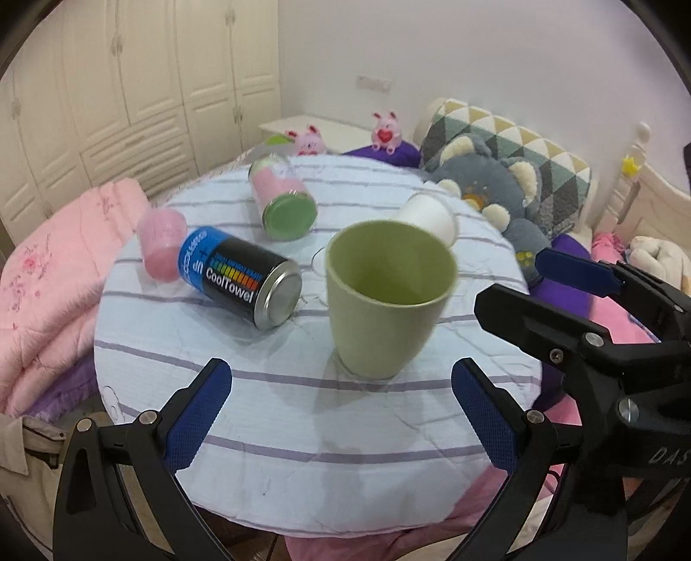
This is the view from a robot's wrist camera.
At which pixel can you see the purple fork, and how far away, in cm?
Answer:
no purple fork visible
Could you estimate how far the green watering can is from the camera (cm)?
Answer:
no green watering can in this image
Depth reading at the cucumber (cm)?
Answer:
no cucumber visible
The round striped table at [302, 414] — depth (cm)?
Answer:
17.8
Can the camera see the black-and-blue CoolTowel can right now? Return a boolean.
Answer:
true
Where in the image can you see a pink cup?
Answer:
[160, 244]
